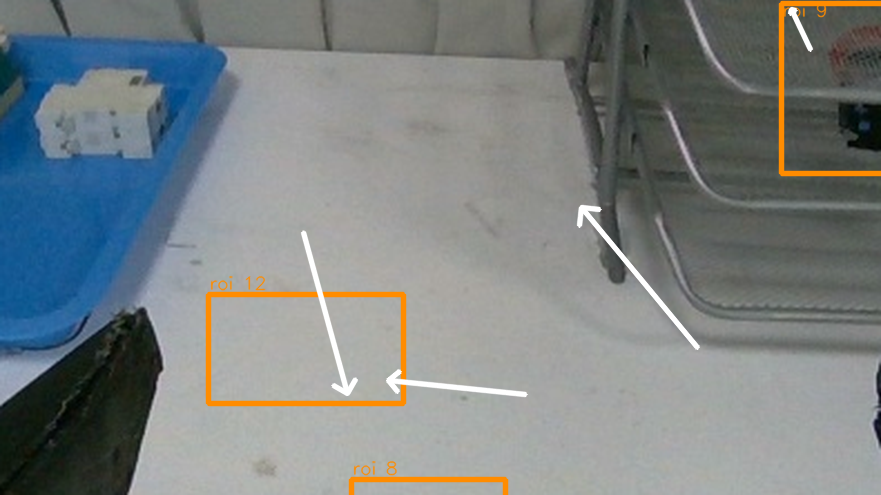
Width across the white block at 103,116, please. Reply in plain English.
That'd be about 8.4cm.
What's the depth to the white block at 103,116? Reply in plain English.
I'd say 59.3cm.
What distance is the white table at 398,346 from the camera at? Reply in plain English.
Somewhere near 46.1cm.
